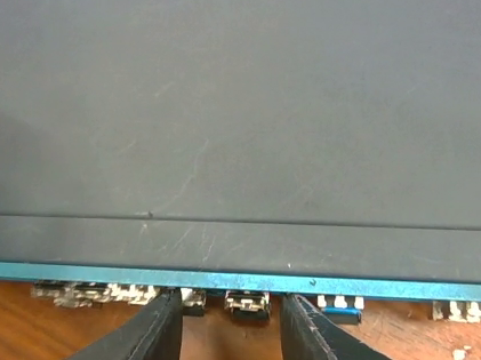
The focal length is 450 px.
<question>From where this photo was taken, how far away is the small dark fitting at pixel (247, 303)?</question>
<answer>about 14.1 cm</answer>
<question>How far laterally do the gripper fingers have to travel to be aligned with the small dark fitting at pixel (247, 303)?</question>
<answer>right 0.6 cm</answer>
